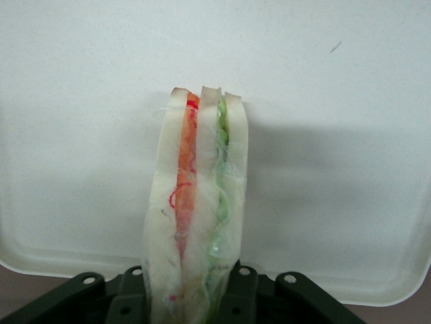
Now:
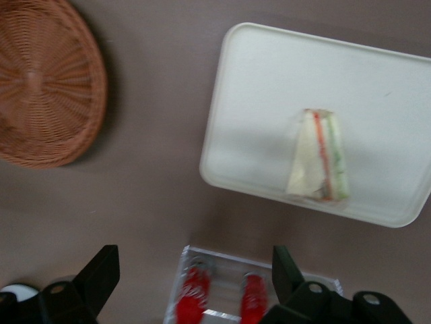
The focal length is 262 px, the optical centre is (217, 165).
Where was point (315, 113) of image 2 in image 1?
[193, 97]
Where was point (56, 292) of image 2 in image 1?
on the gripper
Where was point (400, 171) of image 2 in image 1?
[381, 199]
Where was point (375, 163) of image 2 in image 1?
[332, 190]
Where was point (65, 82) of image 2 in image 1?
out of view
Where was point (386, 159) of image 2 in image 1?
[353, 179]
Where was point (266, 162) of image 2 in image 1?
[118, 210]
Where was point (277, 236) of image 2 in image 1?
out of view
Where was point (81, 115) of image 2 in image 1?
out of view
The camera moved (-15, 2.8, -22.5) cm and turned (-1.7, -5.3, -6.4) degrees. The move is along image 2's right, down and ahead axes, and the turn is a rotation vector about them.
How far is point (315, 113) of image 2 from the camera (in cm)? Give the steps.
Same point in image 1: (193, 97)
Lens distortion: small
With the camera's turn undone = (193, 97) rotated by (1.7, 5.3, 6.4) degrees = (225, 88)
Disparity in x = 225 - 315 = -90 px
Pixels from centre = 225 - 217 = 8 px
Depth = (focal length × move right - pixels from centre × move ahead) / disparity = (262 × (-15) - 8 × (-22.5)) / (-90) = (-3930 - (-180)) / (-90) = -3750 / (-90) = 41.7 cm
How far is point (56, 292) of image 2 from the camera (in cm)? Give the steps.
Same point in image 1: it moves with the camera, so can't triangulate
Depth by eye ≈ 10.2 cm
